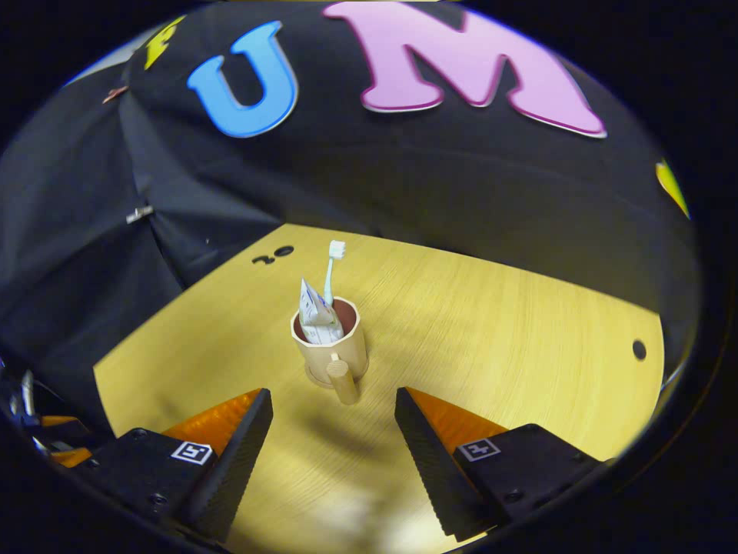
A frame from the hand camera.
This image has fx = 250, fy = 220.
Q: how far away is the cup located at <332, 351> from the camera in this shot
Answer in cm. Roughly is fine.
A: Approx. 23 cm.
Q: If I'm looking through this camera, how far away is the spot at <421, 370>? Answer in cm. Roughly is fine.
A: Approx. 30 cm.
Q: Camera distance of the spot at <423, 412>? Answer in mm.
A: Approx. 109 mm.
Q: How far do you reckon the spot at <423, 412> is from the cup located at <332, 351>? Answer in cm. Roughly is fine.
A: Approx. 14 cm.
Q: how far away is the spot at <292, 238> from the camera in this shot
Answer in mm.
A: Approx. 687 mm.
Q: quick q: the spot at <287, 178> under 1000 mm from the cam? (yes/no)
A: Yes.
